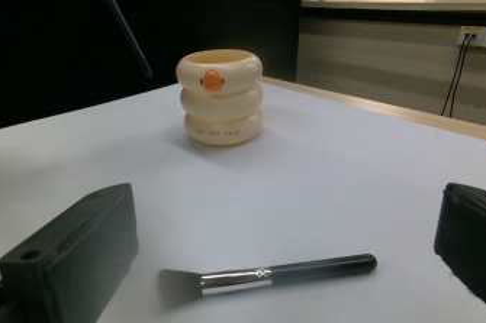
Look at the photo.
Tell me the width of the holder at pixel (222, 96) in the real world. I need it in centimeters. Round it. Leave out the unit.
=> 10
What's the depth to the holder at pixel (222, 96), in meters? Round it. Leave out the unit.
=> 0.35
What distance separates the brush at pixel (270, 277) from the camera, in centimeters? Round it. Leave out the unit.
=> 20
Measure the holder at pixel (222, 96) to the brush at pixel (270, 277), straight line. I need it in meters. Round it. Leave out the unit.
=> 0.22
